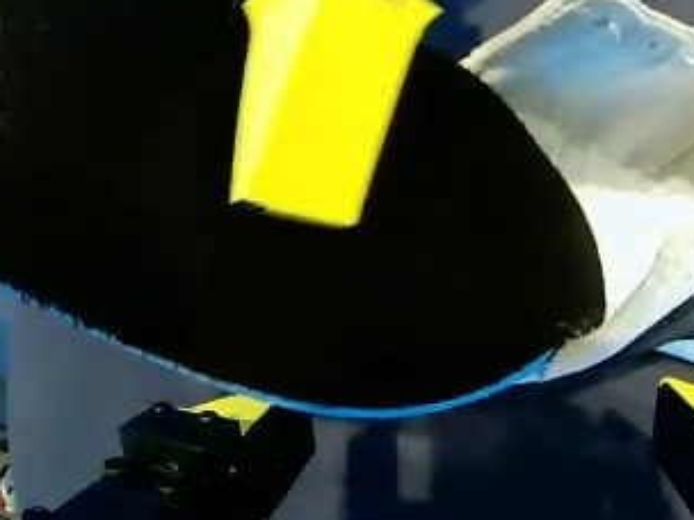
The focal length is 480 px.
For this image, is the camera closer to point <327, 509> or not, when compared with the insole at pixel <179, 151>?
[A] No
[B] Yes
A
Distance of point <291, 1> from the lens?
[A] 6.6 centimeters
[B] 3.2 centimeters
A
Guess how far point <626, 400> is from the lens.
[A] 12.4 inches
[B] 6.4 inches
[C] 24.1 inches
B
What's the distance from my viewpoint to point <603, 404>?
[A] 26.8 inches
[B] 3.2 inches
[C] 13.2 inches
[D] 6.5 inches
D
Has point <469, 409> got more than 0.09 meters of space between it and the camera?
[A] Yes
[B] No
A
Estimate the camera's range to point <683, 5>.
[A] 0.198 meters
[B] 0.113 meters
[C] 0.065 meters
A
